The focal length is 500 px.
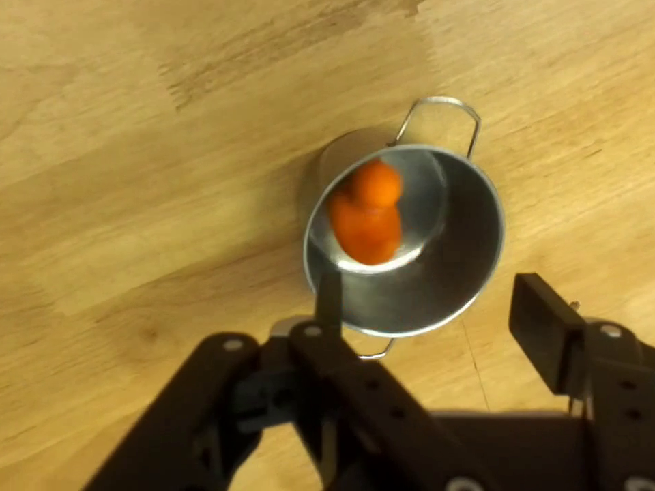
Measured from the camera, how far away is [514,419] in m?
0.094

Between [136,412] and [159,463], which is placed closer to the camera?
[159,463]

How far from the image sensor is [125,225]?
0.270 m

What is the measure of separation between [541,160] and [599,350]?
216mm

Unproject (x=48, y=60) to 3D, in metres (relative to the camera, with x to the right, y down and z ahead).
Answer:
(-0.129, -0.086, 0.234)

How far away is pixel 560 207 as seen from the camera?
318mm

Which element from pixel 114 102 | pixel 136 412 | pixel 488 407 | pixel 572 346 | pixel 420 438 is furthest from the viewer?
pixel 488 407

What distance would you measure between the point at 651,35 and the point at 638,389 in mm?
272

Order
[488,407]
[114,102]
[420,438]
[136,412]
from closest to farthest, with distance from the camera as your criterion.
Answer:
1. [420,438]
2. [114,102]
3. [136,412]
4. [488,407]

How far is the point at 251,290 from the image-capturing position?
29.9 centimetres

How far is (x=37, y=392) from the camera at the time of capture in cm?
30.2

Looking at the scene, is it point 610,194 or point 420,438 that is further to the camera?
point 610,194

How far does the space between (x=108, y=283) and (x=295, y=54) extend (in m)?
0.160

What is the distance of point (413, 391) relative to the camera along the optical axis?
0.356 meters

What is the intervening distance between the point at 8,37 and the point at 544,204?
30.2 cm

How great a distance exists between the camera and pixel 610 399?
8.9cm

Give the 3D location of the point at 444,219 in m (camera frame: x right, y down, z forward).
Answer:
(0.066, -0.015, 0.281)

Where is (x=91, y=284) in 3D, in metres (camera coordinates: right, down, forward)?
(-0.131, 0.021, 0.280)

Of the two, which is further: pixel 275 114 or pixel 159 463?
pixel 275 114

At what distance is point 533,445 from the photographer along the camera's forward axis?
87mm

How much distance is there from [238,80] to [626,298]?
307 mm

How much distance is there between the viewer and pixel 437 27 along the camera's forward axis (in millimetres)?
260

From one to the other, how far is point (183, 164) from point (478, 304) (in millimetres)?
209
